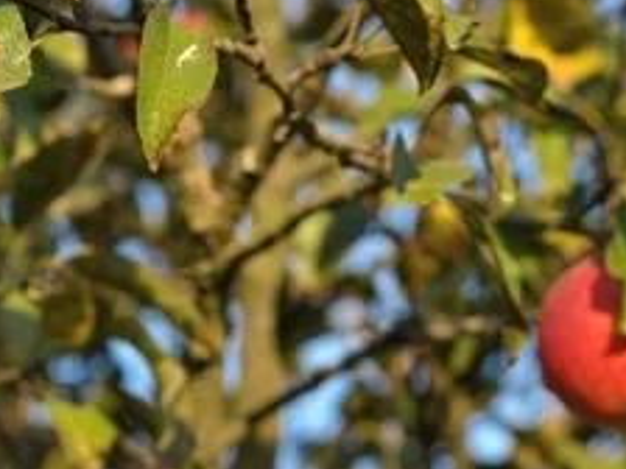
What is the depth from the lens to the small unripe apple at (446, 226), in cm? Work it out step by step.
Edge pixels: (444, 197), (444, 263)
Real span across the view ≈ 10.5 cm
Apparent span = 263 − 197 = 66 px
Focal length ≈ 1950 px
Distance = focal length × real span / apparent span = 1950 × 10.5 / 66 = 310.2 cm
